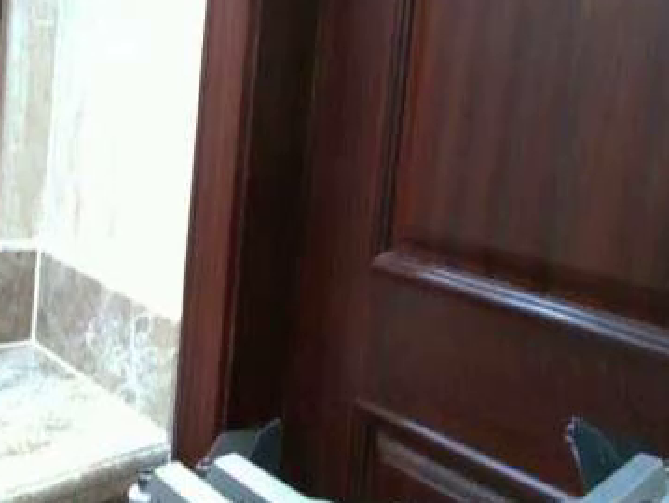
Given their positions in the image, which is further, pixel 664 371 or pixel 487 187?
pixel 487 187

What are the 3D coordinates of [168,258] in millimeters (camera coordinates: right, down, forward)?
(-208, 5, 810)

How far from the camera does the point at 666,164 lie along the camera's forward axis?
1.683 ft

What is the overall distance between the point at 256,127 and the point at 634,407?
463 mm

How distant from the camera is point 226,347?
73.8 cm

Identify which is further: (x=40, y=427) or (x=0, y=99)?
(x=0, y=99)

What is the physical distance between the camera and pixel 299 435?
2.612 feet

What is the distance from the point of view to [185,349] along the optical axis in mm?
757

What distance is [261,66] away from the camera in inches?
28.20

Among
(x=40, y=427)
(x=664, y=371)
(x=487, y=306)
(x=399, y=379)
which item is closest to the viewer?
(x=664, y=371)

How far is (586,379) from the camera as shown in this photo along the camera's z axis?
56.1 centimetres

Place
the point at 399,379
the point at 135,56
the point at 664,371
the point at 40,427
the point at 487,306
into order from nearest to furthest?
the point at 664,371, the point at 487,306, the point at 399,379, the point at 40,427, the point at 135,56

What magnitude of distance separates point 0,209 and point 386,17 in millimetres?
627

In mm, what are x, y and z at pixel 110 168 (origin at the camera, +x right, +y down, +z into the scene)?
(-312, -90, 901)

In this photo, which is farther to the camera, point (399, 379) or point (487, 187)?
point (399, 379)

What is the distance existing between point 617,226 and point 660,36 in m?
0.13

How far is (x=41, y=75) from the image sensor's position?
98.4 centimetres

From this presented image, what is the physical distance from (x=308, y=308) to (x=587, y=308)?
1.163 feet

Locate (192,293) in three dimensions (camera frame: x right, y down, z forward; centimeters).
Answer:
(-16.5, 3.6, 75.0)

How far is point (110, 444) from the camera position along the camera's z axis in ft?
2.49

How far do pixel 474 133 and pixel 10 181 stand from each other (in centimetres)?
71.1

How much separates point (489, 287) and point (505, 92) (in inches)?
6.04

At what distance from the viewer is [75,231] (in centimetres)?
95.5
